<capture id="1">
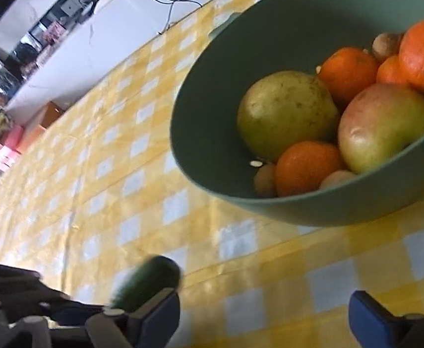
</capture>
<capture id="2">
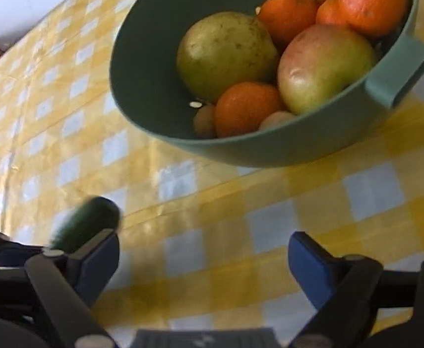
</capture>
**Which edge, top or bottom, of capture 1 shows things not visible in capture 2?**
top

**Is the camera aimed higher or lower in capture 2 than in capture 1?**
lower

